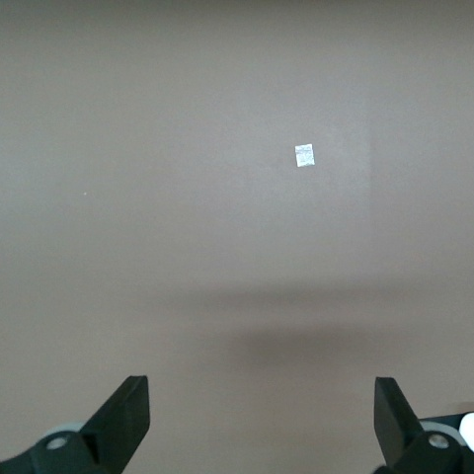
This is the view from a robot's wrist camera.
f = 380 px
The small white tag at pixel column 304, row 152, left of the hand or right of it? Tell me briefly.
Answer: Right!
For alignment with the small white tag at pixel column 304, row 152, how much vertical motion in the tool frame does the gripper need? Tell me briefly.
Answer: Go 15.3 centimetres up.
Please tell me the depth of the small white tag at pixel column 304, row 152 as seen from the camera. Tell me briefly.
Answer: Maybe 53.8 centimetres.
